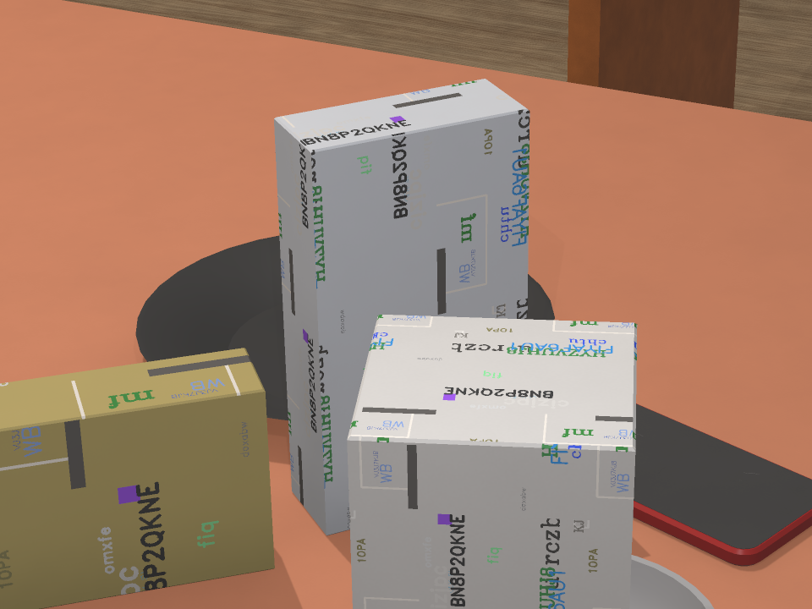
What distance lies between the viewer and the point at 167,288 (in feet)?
3.481

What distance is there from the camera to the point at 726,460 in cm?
92.8

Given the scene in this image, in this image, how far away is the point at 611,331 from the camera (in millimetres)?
590

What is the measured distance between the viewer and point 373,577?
0.560 metres

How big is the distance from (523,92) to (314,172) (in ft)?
1.780

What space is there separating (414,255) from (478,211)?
0.032 meters

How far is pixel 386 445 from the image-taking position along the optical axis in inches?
21.31

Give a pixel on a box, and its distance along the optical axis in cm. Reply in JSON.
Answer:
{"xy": [389, 246], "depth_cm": 84.7}

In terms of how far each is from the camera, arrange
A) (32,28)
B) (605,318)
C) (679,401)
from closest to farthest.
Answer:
(679,401) < (605,318) < (32,28)

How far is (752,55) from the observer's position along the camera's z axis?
3.344 meters

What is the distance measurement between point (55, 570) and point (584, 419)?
1.175 ft

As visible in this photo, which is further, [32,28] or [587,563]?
[32,28]

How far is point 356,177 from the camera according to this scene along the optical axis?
0.827 meters

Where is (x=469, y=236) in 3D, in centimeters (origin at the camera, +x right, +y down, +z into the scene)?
(2.6, -2.8, 86.1)

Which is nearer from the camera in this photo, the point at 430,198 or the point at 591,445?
the point at 591,445

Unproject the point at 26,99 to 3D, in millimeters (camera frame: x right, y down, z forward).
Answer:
(-241, -130, 1346)

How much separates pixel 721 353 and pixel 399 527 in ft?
1.660

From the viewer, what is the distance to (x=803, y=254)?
112.9cm
